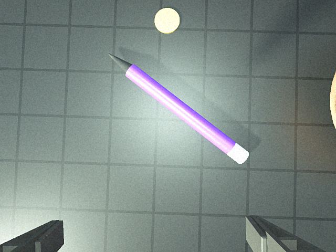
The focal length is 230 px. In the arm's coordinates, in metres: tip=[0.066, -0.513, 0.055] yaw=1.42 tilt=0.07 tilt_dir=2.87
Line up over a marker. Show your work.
Marker: pixel (182, 110)
Where the gripper would land: (161, 185)
Gap right in the image ≈ 0.020 m
Gap up in the image ≈ 0.064 m
Image right, in the arm's axes = (cos(yaw), sin(yaw)) = (cos(1.42), sin(1.42)) = (0.150, 0.989)
Image up, in the arm's axes = (-sin(yaw), cos(yaw)) = (-0.989, 0.150)
Move = gap right × image right + gap up × image up = 0.020 × (0.150, 0.989) + 0.064 × (-0.989, 0.150) = (-0.060, 0.029) m
Goal = tip + move = (0.066, -0.513) + (-0.060, 0.029) = (0.006, -0.484) m
Distance to move = √((-0.060)² + 0.029²) = 0.067 m
Lined up to begin with (within 0.02 m)? 0.067 ≥ 0.02, so no
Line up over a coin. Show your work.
Coin: pixel (167, 20)
Where the gripper would land: (161, 185)
Gap right in the image ≈ 0.008 m
Gap up in the image ≈ 0.146 m
Image right, in the arm's axes = (cos(yaw), sin(yaw)) = (cos(1.42), sin(1.42)) = (0.150, 0.989)
Image up, in the arm's axes = (-sin(yaw), cos(yaw)) = (-0.989, 0.150)
Move = gap right × image right + gap up × image up = 0.008 × (0.150, 0.989) + 0.146 × (-0.989, 0.150) = (-0.143, 0.030) m
Goal = tip + move = (0.066, -0.513) + (-0.143, 0.030) = (-0.077, -0.483) m
Distance to move = √((-0.143)² + 0.030²) = 0.146 m
Lined up to begin with (within 0.02 m)? 0.146 ≥ 0.02, so no
